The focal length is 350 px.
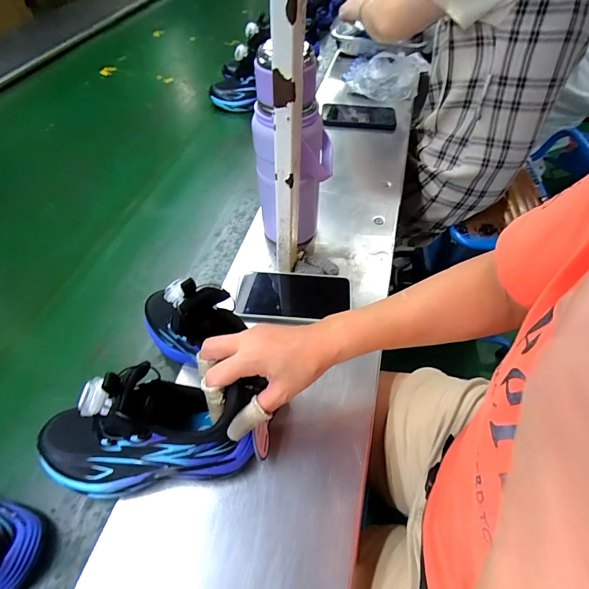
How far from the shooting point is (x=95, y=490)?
12.95 inches

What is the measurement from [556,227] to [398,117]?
728 millimetres

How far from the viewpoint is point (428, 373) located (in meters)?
0.492

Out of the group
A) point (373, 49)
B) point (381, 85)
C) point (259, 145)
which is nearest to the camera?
point (259, 145)

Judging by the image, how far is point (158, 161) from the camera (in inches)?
44.97

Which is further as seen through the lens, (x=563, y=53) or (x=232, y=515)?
(x=563, y=53)

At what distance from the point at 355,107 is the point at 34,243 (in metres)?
1.088

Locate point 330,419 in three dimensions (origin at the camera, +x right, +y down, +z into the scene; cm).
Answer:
(4.2, 14.5, 40.7)

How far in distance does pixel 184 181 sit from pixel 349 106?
415 millimetres

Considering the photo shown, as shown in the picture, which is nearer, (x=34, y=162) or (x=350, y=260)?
(x=350, y=260)

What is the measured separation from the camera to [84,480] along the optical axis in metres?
0.327

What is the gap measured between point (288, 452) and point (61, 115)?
52.62 inches

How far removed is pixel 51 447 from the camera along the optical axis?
1.099 ft

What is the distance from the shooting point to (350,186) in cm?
65.0

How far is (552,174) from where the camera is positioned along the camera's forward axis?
177.2 cm

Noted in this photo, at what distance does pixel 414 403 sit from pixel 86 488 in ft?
1.211

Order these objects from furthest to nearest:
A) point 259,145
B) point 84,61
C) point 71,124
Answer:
point 71,124 → point 84,61 → point 259,145

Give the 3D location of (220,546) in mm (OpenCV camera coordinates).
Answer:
(-69, 237, 332)

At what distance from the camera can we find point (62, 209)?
47.43 inches

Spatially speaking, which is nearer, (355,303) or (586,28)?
(355,303)

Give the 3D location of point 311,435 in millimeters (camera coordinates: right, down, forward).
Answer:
(19, 158, 396)

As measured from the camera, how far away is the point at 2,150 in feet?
3.772

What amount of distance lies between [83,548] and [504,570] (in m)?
0.396
